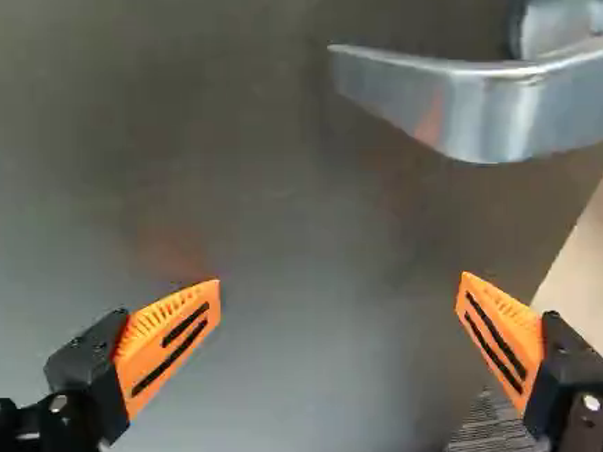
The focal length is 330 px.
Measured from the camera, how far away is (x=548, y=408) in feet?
0.356

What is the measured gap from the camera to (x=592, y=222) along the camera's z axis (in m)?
0.719

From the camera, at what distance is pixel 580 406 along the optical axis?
0.098m

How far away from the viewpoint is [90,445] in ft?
0.322

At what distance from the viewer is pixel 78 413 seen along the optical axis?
10.6 cm

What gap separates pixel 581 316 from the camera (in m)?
0.810

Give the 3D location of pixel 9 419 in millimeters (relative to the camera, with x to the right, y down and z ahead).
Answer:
(-87, 57, 106)

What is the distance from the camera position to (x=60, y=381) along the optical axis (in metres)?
0.110

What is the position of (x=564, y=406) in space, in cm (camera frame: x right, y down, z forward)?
(8.6, 5.9, 10.3)

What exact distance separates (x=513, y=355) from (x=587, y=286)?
0.911m

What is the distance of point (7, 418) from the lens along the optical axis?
0.347 ft

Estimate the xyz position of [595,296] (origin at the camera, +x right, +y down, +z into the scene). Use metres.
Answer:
(0.716, 0.171, 0.753)

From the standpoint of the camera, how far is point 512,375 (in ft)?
0.422
